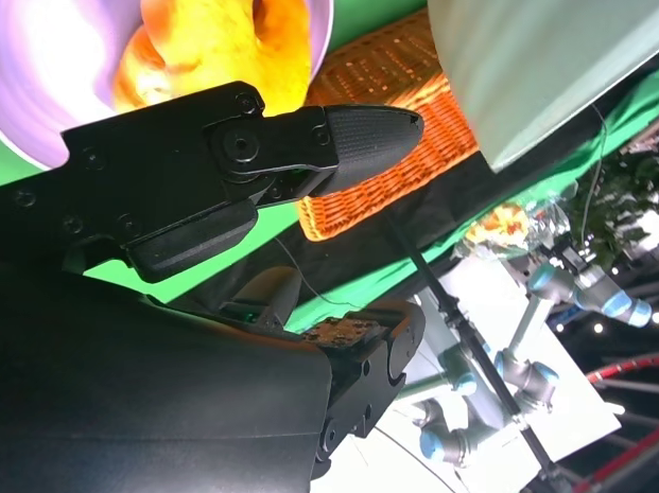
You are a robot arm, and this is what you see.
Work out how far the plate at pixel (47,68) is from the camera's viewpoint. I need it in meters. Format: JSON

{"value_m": 0.208}

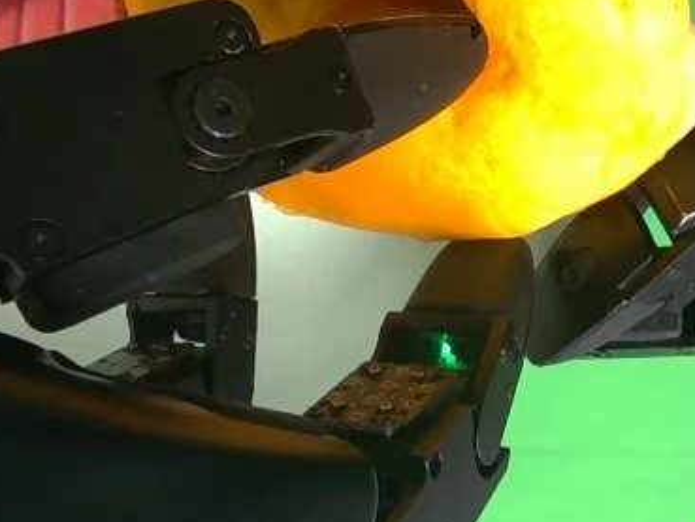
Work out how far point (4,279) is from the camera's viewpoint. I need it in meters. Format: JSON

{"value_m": 0.073}

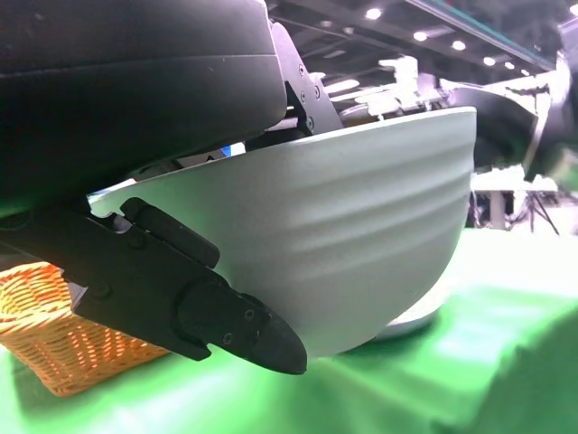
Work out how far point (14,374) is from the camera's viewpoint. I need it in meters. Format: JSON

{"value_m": 0.295}

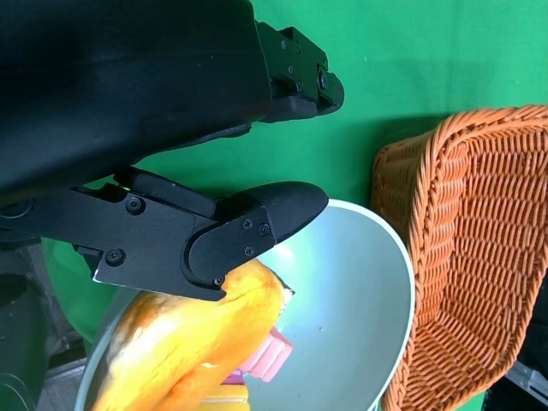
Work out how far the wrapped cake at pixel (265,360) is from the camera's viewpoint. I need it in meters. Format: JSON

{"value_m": 0.205}

